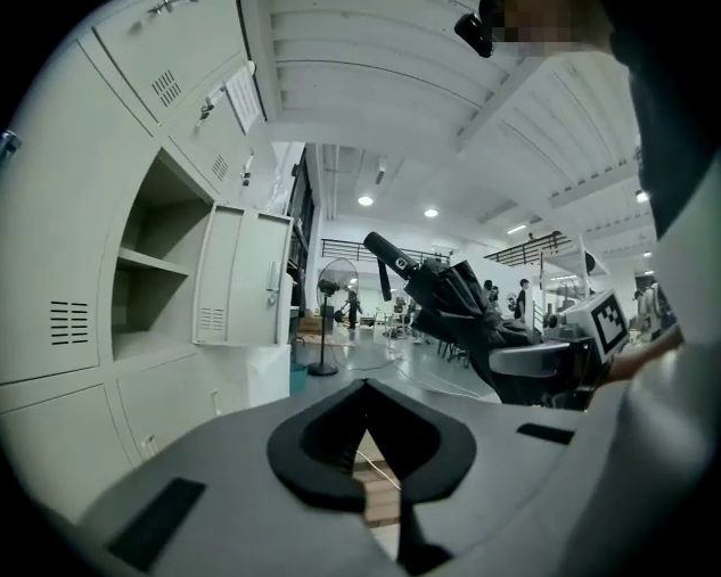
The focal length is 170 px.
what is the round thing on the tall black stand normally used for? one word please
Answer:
cooling
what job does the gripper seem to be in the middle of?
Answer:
handling a folded umbrella near lockers
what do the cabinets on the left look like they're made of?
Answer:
they look like they're made of painted metal.
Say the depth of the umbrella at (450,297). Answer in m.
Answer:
0.18 metres
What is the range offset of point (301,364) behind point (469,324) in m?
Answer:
1.12 metres
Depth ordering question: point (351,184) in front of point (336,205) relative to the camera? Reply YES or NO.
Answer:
YES
